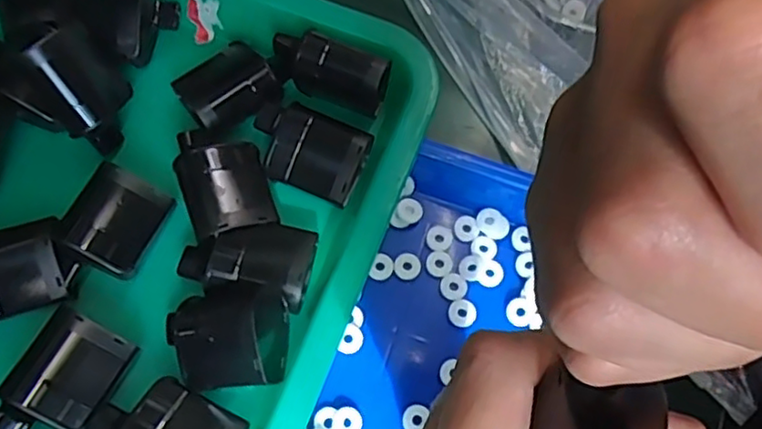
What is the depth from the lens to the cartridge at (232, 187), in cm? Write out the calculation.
Edges: (186, 131), (217, 235)
Actual size across the view ≈ 5.0 cm
Size in pixels = √((217 - 186)² + (235 - 131)²) = 109 px
Focal length ≈ 650 px
Distance = focal length · actual size / size in pixels = 650 · 5.0 / 109 = 29.8 cm
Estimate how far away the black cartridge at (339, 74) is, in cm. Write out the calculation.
Edges: (273, 48), (385, 92)
Actual size across the view ≈ 5.8 cm
Size in pixels = √((385 - 273)² + (92 - 48)²) = 120 px
Distance = focal length · actual size / size in pixels = 650 · 5.8 / 120 = 31.4 cm
